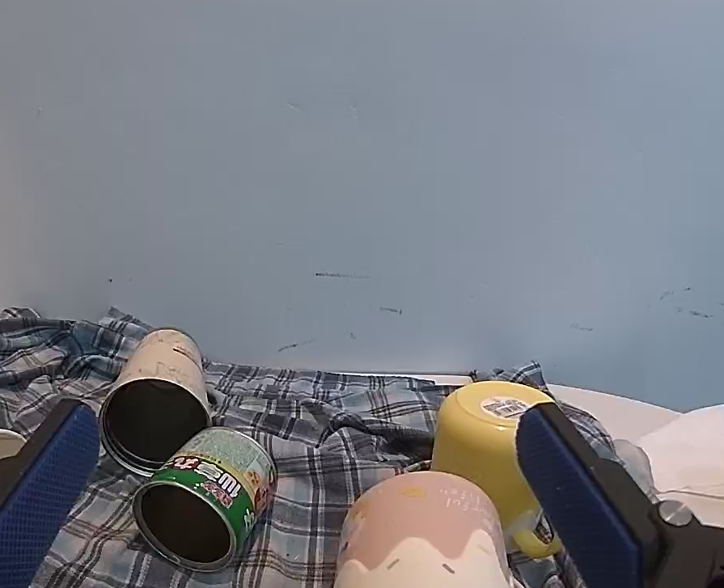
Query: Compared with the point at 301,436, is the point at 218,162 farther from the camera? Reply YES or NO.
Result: YES
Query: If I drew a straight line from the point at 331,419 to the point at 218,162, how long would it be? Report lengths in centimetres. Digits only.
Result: 28.9
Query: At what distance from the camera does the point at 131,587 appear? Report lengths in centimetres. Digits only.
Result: 21.8
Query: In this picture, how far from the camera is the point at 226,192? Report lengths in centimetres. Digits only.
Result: 50.7
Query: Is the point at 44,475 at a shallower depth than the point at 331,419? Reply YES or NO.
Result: YES
